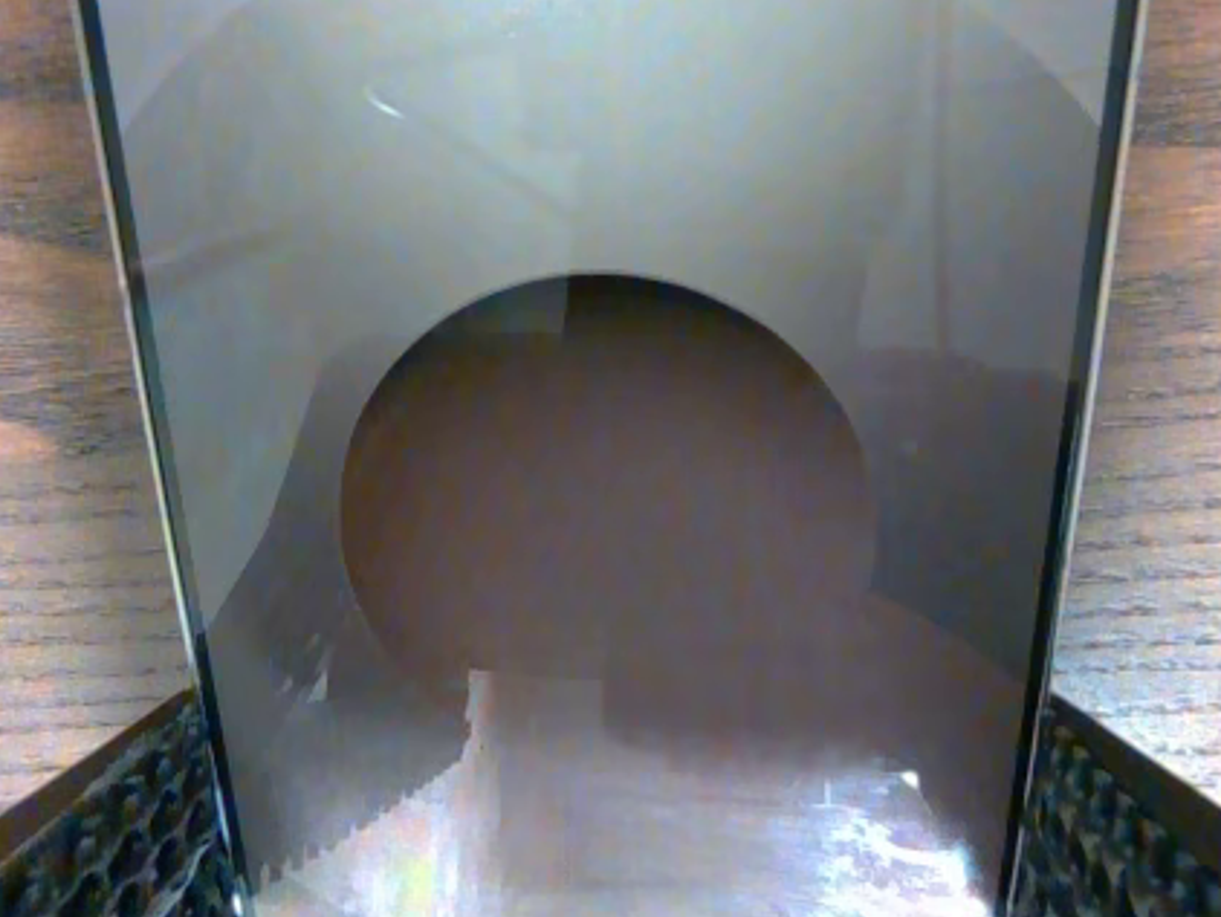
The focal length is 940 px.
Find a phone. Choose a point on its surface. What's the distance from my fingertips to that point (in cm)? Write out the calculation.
Where the fingertips would meet: at (637, 748), depth ≈ 9.5 cm
Phone: at (617, 180), depth ≈ 7.0 cm
Forward = object depth − fingertip depth = 7.0 − 9.5 = -2.5 cm
Right of the fingertips ≈ -0.1 cm
Down from the fingertips ≈ -5.1 cm
Distance = √(forward² + right² + down²) = √((-2.5)² + (-0.1)² + (-5.1)²) = 5.7 cm
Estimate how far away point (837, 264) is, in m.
0.072
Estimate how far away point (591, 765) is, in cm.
8.7
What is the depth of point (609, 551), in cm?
8.1
